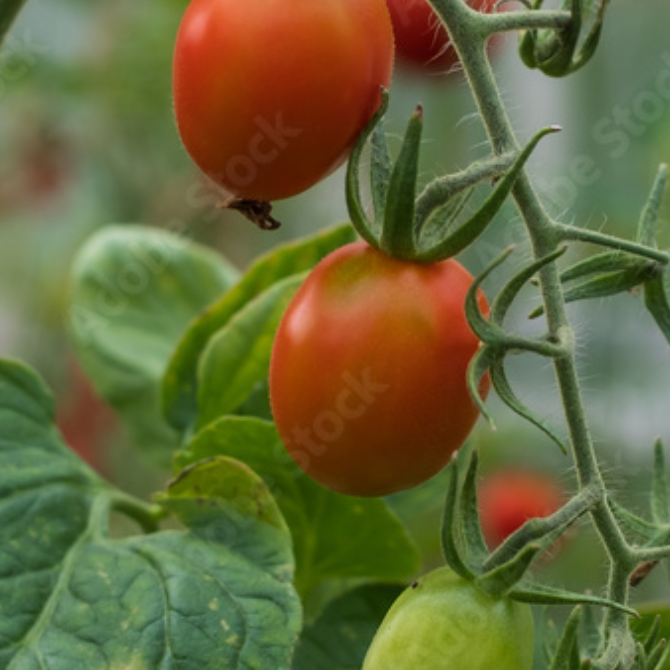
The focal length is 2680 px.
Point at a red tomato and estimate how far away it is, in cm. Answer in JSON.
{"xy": [373, 371], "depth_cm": 44.4}
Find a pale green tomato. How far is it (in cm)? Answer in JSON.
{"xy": [445, 669], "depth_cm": 42.7}
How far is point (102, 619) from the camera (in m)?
0.470
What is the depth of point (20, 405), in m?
0.515
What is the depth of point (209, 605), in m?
0.468
